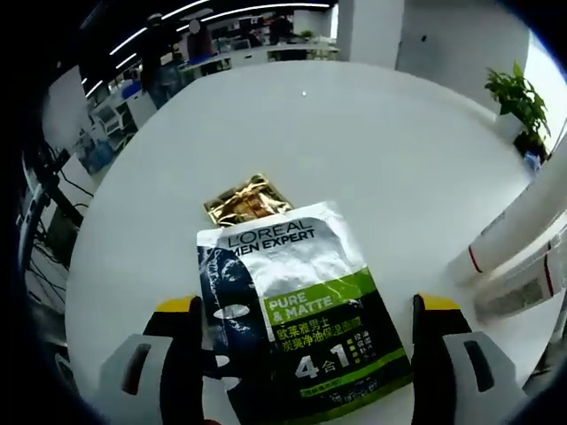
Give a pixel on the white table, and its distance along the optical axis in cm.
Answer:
(353, 133), 23.2 cm

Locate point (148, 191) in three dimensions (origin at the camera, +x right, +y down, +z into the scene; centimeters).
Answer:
(-20.0, -3.5, 18.1)

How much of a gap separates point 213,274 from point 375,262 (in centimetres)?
12.0

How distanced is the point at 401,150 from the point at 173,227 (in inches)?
11.23

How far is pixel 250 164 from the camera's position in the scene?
0.644ft

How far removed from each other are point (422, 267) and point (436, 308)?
0.063m

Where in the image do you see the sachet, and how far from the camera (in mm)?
(297, 310), 111 mm

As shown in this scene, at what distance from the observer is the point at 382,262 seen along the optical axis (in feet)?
0.432

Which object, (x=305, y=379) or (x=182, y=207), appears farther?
(x=182, y=207)

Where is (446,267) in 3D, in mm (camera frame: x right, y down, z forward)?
(127, 43, 124)

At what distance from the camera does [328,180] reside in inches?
7.09

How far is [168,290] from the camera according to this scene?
0.384 feet

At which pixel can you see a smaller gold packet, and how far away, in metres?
(246, 199), 0.165 metres

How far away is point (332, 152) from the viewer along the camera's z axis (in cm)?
20.6

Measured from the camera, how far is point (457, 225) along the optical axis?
148 mm

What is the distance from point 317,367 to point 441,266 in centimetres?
12.7

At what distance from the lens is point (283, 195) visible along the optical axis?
171 mm

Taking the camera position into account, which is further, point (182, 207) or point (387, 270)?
point (182, 207)

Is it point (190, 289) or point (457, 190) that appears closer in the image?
point (190, 289)

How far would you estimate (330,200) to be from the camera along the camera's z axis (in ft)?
0.544
